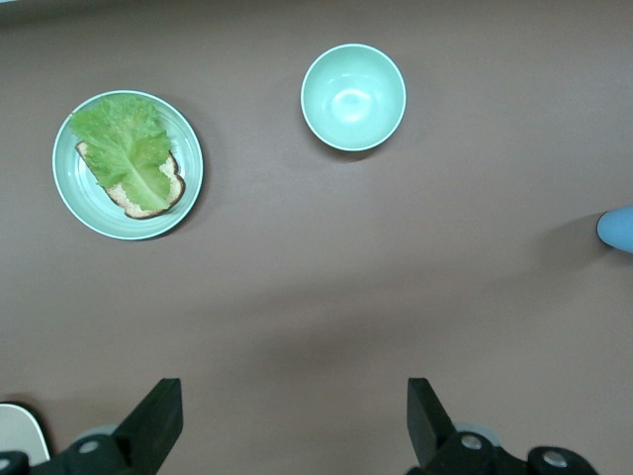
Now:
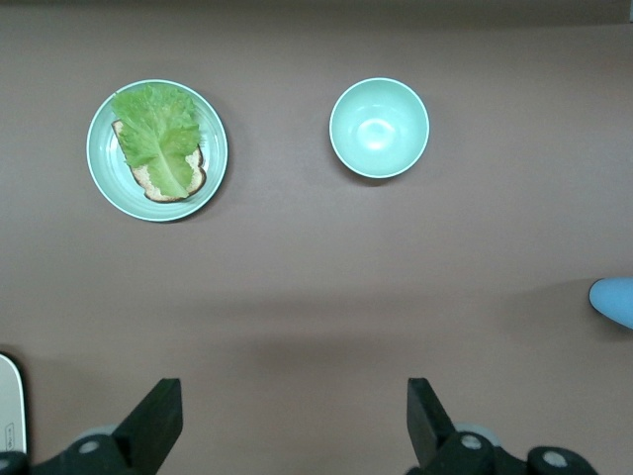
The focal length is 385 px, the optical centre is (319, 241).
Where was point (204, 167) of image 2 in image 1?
[180, 174]
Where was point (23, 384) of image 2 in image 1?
[42, 430]
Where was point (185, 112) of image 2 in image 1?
[149, 120]
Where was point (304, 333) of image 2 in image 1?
[316, 324]
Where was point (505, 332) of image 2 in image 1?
[519, 282]
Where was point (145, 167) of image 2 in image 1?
[120, 185]
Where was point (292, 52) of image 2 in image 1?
[248, 36]
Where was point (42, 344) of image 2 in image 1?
[52, 386]
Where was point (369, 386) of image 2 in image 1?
[392, 363]
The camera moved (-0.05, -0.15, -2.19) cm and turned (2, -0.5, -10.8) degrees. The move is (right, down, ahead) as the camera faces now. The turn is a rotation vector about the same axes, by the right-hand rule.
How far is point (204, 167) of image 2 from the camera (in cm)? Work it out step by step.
Same point in image 1: (180, 174)
Lens distortion: small
With the camera's turn undone = (180, 174) rotated by (-2, 0.5, 10.8) degrees = (198, 164)
Parallax in x = 198 - 204 = -6 px, too small to triangulate
Depth by eye ≈ 56.1 cm
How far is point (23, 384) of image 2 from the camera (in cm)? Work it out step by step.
Same point in image 1: (42, 430)
Lens distortion: small
With the camera's turn undone = (42, 430) rotated by (-2, 0.5, 10.8) degrees = (11, 390)
Parallax in x = 11 - 23 = -12 px
Pixels from centre = 11 - 319 = -308 px
Depth = (focal length × move right - pixels from centre × move ahead) / parallax = (385 × (-0.05) - (-308) × (-2.19)) / (-12) = (-19.25 - 674.52) / (-12) = -693.77 / (-12) = 57.8 cm
